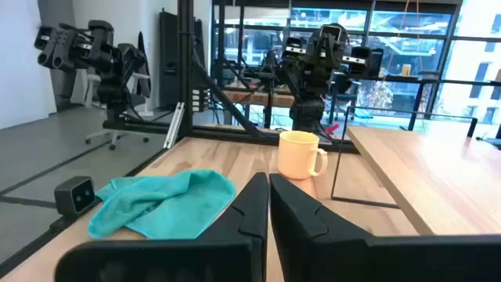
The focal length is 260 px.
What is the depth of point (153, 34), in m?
4.29
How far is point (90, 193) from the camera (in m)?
0.40
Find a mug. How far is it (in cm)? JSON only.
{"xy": [298, 144], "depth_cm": 53.3}
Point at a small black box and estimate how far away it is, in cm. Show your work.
Pixel: (73, 192)
Endpoints: (71, 177), (78, 215)
Apparent size = √((78 − 71)² + (215 − 177)²) = 39 px
Actual size ≈ 5.7 cm
Distance = focal length × actual size / apparent size = 260 × 5.7 / 39 = 38.0 cm
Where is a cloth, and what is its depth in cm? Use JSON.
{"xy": [167, 207], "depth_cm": 40.8}
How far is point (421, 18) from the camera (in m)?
4.07
